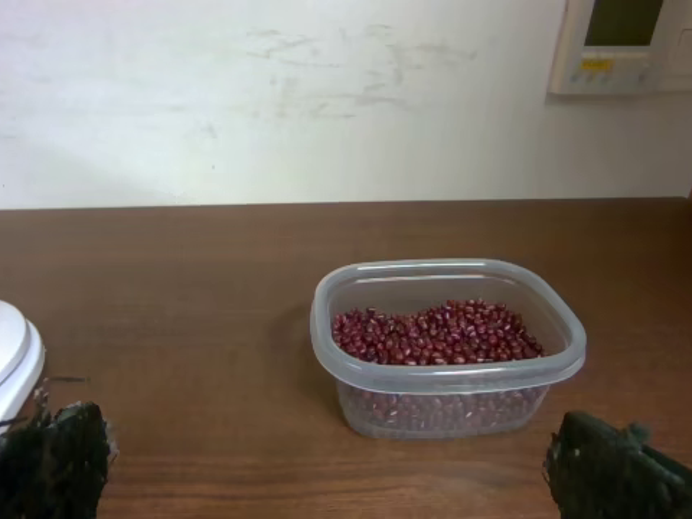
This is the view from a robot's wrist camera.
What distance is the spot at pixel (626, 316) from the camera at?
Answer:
42.2 cm
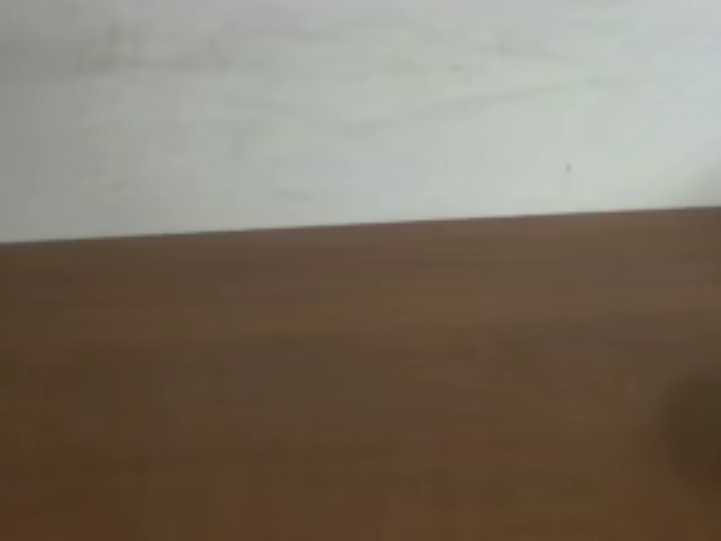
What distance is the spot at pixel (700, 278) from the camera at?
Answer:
52.7 cm
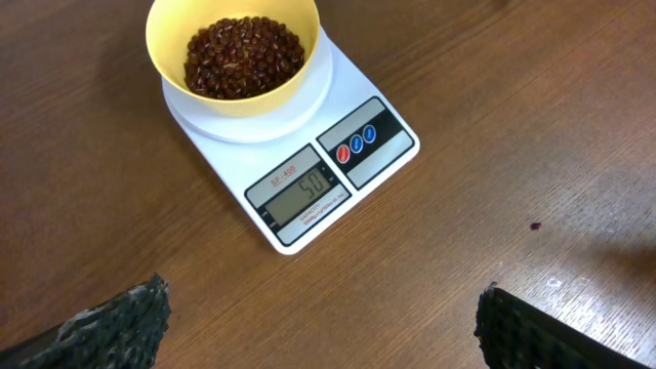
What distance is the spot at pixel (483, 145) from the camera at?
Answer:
30.7 cm
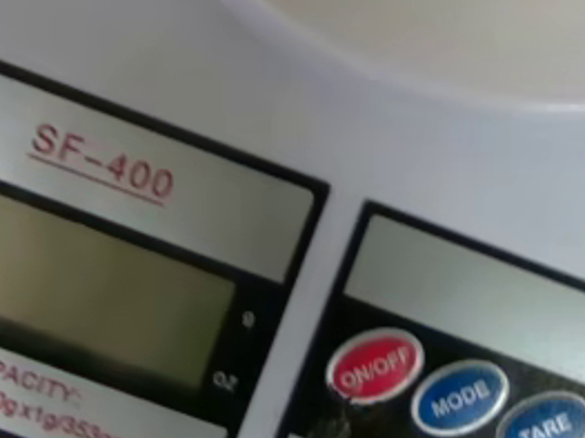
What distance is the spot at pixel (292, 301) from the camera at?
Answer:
11.4 cm
